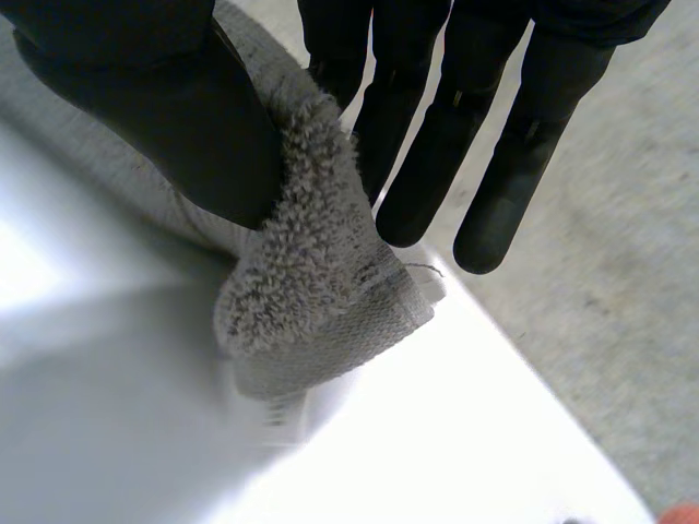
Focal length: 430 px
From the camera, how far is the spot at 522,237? 52.8 cm.
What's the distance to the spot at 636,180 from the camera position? 47.3 cm.
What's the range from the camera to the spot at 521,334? 54.0 cm.
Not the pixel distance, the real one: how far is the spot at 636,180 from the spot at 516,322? 21.0 cm.
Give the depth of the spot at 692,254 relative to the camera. 45.8 cm.
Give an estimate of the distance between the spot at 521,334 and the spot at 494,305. 4.9 cm.
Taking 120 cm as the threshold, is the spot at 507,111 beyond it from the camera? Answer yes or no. No.
